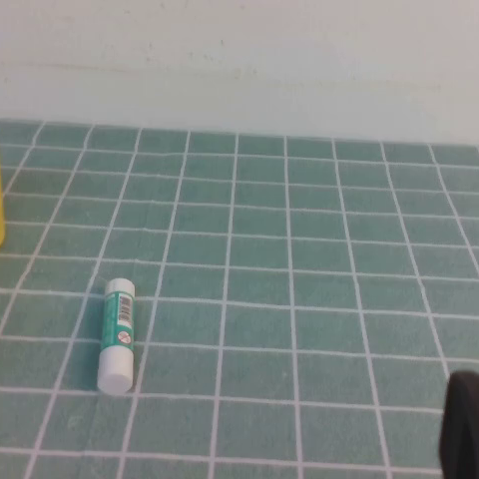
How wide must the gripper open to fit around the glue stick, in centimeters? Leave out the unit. 1.9
